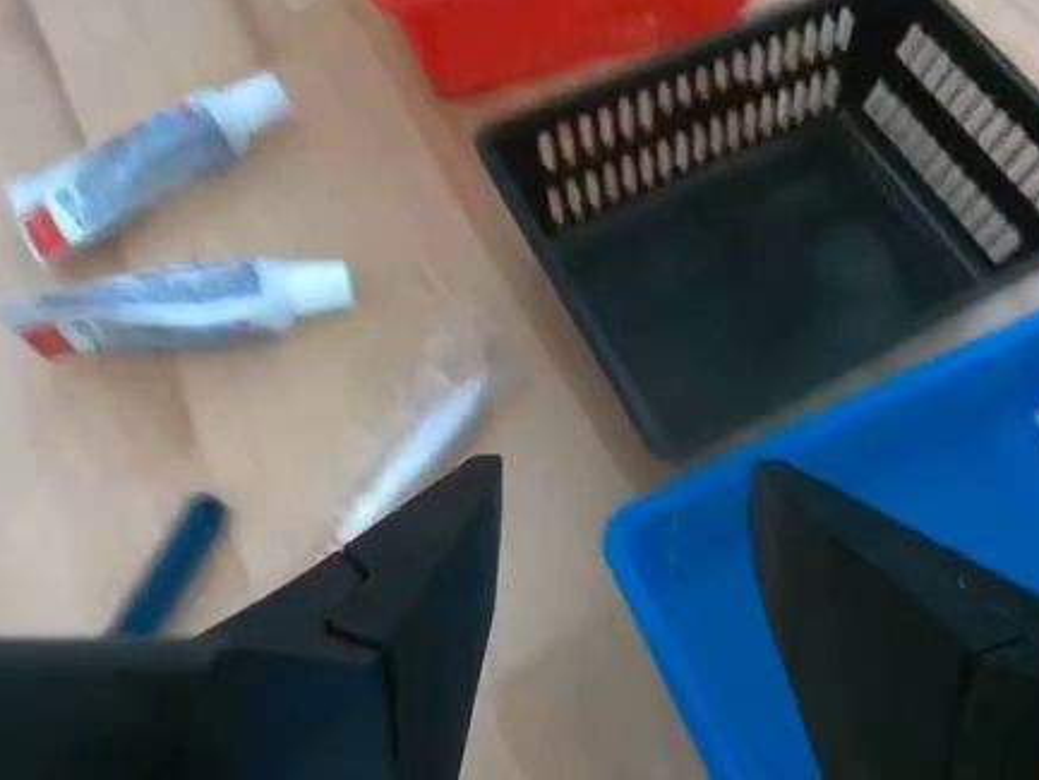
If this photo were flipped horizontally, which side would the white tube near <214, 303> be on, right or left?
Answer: right
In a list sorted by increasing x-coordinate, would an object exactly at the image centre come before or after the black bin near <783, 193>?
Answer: before
